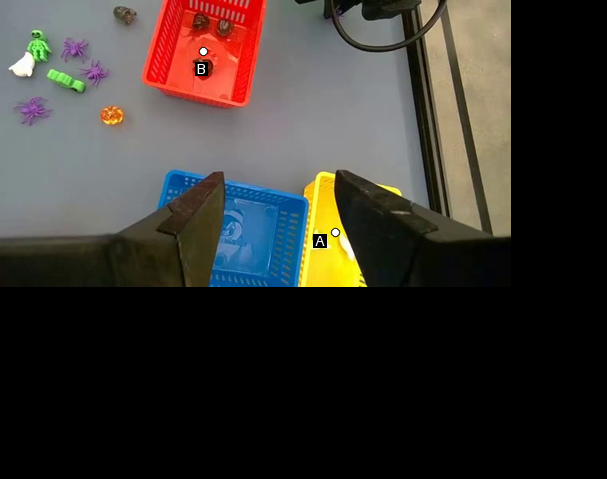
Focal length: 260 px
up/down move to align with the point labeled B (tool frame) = Up 5 cm.
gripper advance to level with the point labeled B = 27 cm.
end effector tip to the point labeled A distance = 27 cm.
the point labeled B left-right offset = Left 8 cm.
